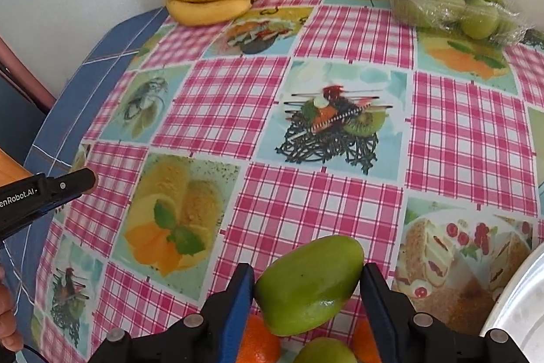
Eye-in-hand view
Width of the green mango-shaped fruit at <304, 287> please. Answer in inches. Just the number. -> 1.4
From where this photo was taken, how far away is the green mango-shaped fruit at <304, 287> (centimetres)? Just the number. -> 10.8
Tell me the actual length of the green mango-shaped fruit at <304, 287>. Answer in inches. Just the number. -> 2.0
